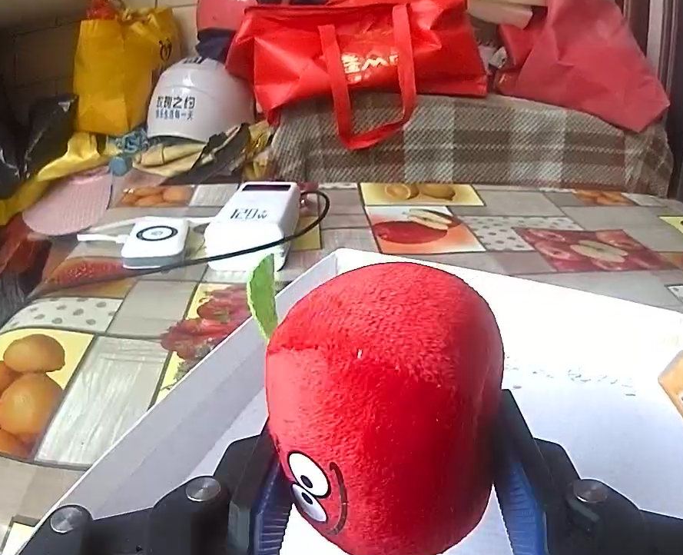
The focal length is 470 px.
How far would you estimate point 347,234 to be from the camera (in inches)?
18.88

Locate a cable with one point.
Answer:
(254, 249)

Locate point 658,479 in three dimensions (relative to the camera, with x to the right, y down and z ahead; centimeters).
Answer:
(15.2, 9.9, 17.7)

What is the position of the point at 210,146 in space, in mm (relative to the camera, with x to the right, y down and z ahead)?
(-231, -227, 782)

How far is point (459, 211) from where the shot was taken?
1.819 ft

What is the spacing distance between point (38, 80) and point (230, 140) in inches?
22.64

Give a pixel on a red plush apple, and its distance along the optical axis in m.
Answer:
[385, 410], 0.074 m

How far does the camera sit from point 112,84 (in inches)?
28.74

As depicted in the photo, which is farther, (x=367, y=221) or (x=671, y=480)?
(x=367, y=221)

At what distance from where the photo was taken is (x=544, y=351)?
282mm

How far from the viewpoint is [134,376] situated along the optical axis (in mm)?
259

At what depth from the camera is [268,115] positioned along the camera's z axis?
2.335 feet

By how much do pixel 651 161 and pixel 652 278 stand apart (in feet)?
1.499

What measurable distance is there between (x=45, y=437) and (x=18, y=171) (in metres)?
0.722

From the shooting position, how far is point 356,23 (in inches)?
26.58

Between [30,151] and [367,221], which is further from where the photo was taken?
[30,151]

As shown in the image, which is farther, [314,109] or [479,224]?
[314,109]

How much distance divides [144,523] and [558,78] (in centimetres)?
83.6

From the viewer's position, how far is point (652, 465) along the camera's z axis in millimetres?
186

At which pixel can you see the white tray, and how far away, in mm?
(170, 425), 186 mm
